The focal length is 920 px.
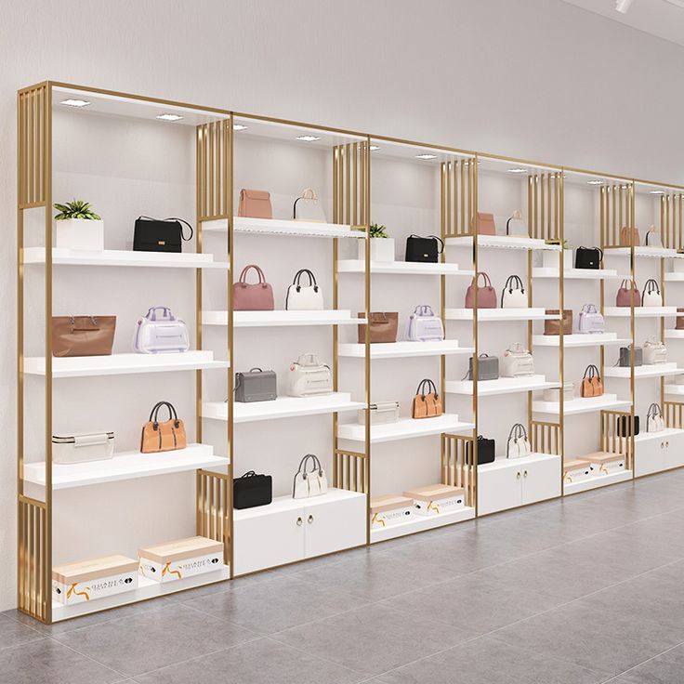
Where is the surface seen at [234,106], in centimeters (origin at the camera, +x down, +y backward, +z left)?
(-145, -569, 66)

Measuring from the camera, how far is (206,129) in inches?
215

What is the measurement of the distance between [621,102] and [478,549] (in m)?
4.76

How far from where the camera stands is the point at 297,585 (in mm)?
5195

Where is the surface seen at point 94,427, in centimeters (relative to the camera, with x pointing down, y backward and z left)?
(48, -514, 138)

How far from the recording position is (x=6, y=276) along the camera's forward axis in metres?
4.71

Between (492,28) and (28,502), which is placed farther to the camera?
(492,28)

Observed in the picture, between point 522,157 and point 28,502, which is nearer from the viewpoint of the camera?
point 28,502

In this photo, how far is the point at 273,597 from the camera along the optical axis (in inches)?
196

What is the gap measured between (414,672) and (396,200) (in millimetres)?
3761

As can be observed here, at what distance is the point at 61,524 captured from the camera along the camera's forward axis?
16.3ft

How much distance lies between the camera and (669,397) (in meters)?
9.43

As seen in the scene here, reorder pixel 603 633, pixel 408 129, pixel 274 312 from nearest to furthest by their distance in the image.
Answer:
pixel 603 633, pixel 274 312, pixel 408 129

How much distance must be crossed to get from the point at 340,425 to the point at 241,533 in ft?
4.22

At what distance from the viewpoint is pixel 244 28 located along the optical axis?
18.7 feet

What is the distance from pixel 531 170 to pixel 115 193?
3.68 m

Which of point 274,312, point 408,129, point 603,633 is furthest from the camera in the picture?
point 408,129

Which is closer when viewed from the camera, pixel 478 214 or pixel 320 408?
pixel 320 408

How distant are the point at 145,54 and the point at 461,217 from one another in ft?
8.93

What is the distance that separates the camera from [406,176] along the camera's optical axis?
687 cm

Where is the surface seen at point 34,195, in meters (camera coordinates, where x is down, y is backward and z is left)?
(-0.73, -4.62, 1.53)

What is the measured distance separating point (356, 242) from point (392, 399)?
1213 mm

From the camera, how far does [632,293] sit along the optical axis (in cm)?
839
